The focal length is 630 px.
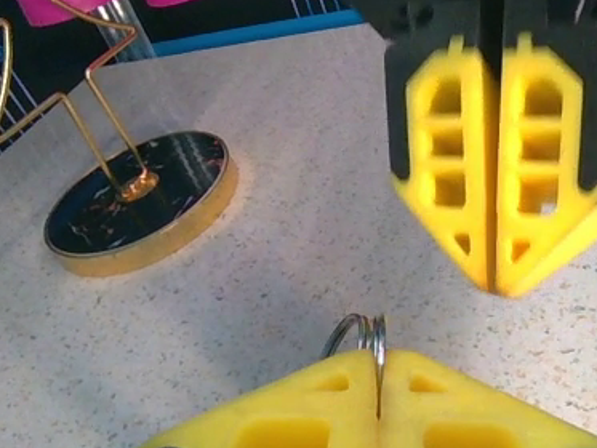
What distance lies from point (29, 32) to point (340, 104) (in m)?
0.423

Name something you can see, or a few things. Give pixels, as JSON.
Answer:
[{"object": "gold wire rack", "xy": [4, 18]}, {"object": "small metal split ring", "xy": [368, 336]}]

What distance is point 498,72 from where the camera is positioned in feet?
0.515

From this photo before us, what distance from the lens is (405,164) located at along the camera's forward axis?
0.161 metres

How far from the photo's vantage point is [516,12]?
138 mm

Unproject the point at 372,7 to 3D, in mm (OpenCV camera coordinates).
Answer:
(21, -61, 170)

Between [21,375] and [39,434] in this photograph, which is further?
[21,375]

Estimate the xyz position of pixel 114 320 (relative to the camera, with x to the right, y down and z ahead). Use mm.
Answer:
(-118, 62, 430)

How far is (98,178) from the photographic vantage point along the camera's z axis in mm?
548

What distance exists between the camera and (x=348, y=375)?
0.085m

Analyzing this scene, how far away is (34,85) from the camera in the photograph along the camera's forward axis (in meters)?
0.760

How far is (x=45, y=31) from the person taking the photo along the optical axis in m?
0.771

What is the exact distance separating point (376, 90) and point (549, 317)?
0.293 metres

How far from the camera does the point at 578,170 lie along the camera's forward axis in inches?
5.43

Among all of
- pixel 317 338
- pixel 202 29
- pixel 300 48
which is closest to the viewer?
pixel 317 338

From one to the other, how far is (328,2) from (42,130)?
1.187 feet

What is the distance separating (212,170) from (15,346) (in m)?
0.178
